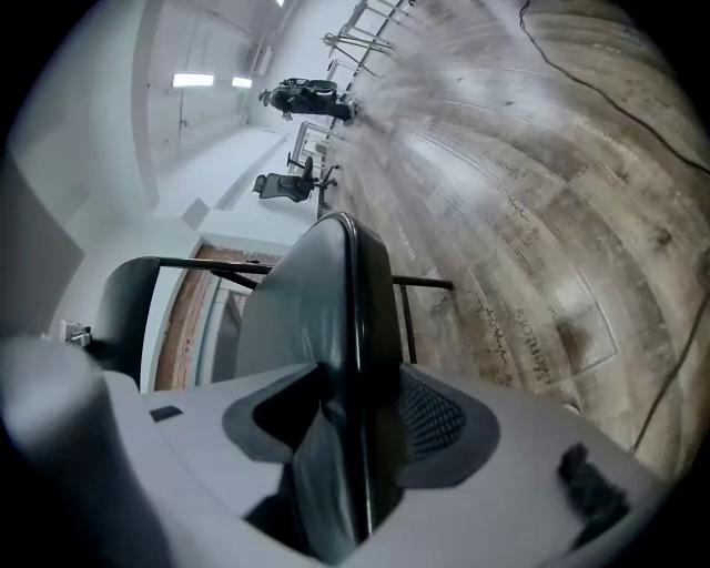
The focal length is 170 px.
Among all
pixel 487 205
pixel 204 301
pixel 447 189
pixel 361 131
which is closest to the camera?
pixel 487 205

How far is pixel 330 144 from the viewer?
380.9 cm

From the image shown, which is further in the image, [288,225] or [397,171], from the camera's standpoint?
[288,225]

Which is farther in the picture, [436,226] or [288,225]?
[288,225]

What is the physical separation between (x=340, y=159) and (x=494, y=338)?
2790 mm

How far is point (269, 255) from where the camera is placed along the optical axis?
1810 millimetres

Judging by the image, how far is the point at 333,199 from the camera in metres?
2.053

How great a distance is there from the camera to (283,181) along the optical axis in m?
2.179

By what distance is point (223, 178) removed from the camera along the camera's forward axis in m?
2.002

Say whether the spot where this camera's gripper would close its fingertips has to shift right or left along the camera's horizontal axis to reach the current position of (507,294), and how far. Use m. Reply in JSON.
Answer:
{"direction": "right", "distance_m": 0.338}

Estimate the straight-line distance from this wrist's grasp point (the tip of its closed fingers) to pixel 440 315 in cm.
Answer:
43.3

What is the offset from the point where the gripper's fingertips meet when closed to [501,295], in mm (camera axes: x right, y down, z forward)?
(332, -27, 201)

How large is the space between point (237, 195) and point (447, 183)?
290.9cm

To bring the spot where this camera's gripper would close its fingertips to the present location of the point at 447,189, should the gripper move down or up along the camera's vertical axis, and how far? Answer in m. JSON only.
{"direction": "up", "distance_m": 0.367}

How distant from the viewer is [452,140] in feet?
1.461

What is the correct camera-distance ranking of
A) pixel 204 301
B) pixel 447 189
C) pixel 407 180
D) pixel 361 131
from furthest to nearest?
pixel 361 131 → pixel 204 301 → pixel 407 180 → pixel 447 189

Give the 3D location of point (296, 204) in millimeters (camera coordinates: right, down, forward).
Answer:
(-1009, -1322, 2543)

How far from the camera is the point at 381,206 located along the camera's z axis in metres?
0.861

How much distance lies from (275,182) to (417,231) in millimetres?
2565

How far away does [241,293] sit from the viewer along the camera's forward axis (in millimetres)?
717

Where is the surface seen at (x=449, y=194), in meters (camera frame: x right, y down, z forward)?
(0.298, -0.289, 0.464)

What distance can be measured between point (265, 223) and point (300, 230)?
1.381 ft

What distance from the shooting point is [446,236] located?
1.541 feet

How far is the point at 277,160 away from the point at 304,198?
230.2cm

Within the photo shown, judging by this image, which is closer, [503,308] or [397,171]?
[503,308]

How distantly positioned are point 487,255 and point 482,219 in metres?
0.102

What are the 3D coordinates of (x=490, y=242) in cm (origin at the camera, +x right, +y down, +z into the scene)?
(32.7, -10.2, 34.1)
